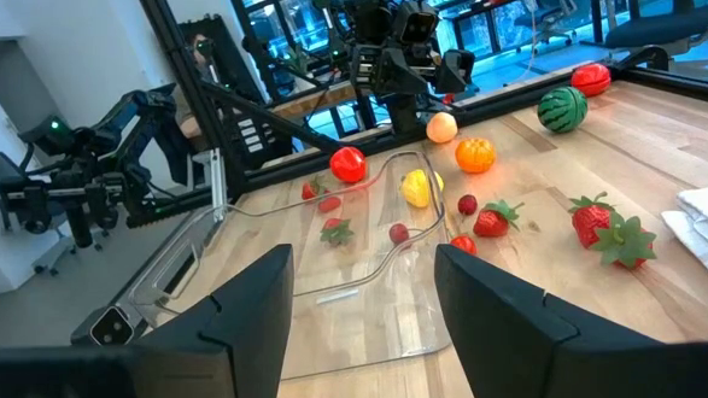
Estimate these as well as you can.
(1) On which side of the strawberry at (498, 215) do the gripper's jaws appear in the photo, left or right?
a) left
b) right
Solution: a) left
(2) To bring the strawberry at (498, 215) to the white cloth at (696, 223), should the robot move it toward the left or the right side of the image?
a) left
b) right
Solution: b) right
